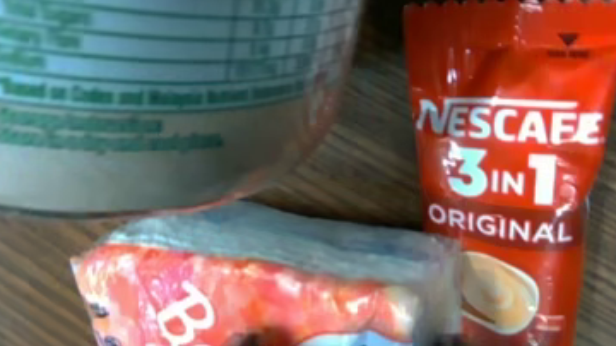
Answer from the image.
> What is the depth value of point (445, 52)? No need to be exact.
I'd say 3 in.
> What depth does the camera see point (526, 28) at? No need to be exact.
I'd estimate 3 in.
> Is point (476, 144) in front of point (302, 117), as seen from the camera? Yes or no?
no
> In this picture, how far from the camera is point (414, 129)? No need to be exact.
It's roughly 4 in from the lens.
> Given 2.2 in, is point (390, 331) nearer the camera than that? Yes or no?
no
